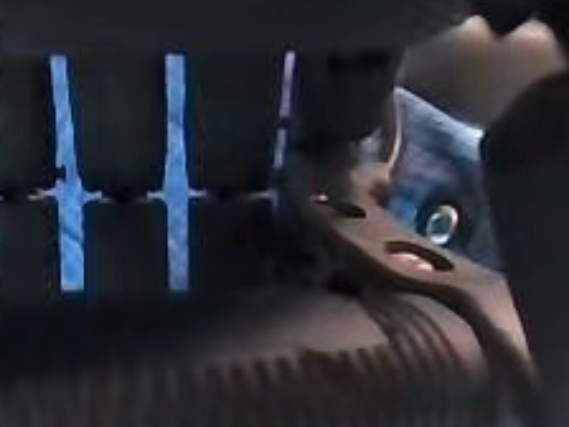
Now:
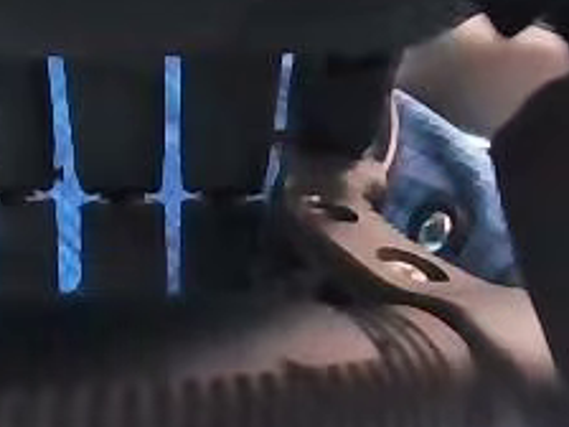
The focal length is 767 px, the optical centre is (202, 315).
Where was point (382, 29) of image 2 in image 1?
on the gripper
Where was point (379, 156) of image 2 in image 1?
on the gripper
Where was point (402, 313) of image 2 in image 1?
on the gripper
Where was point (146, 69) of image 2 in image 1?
on the gripper
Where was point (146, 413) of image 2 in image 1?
on the gripper
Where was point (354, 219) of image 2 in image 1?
on the gripper
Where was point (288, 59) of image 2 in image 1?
on the gripper
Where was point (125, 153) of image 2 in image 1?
on the gripper
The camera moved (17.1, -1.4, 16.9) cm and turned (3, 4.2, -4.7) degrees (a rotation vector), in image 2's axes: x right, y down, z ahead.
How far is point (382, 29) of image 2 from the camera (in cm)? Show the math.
Same point in image 1: it moves with the camera, so can't triangulate
Estimated depth ≈ 7.1 cm
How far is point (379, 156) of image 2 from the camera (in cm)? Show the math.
Same point in image 1: it moves with the camera, so can't triangulate
Estimated depth ≈ 13.8 cm
